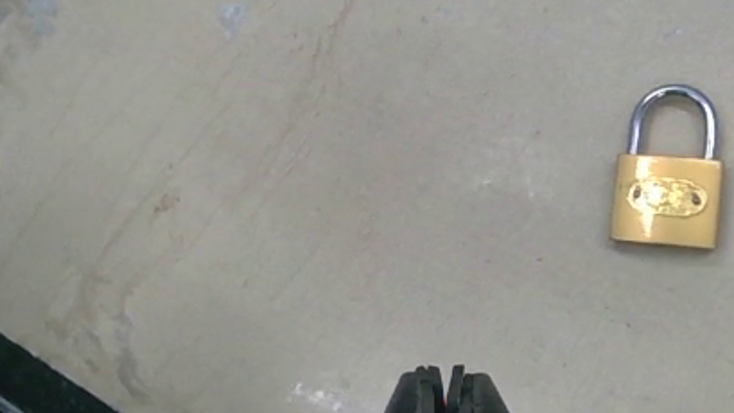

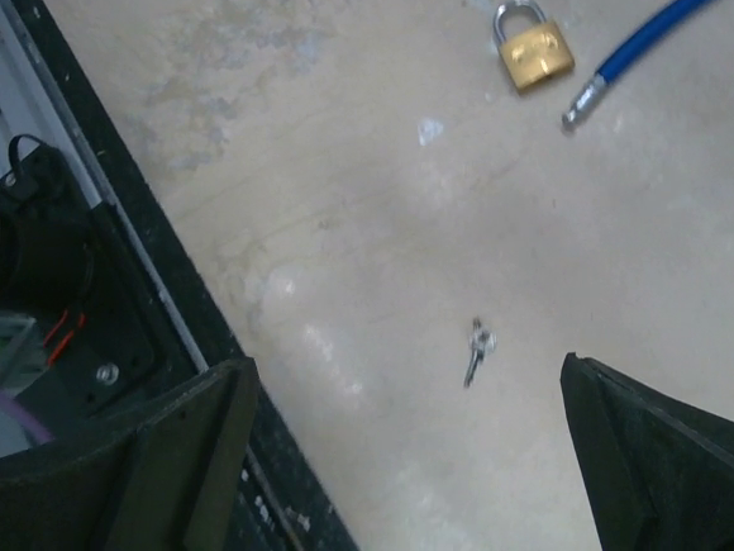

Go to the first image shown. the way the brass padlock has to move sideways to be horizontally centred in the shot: left.
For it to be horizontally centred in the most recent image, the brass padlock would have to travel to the left.
